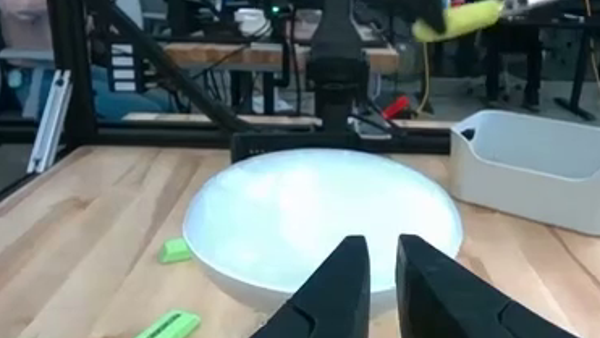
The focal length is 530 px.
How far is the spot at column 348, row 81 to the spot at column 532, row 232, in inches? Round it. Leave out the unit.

13

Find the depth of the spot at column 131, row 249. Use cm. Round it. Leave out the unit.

49

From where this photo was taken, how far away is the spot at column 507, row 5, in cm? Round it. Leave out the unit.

46

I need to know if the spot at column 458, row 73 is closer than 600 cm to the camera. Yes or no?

Yes.

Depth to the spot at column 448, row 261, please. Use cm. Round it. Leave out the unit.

9

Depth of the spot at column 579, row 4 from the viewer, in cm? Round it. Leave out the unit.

367

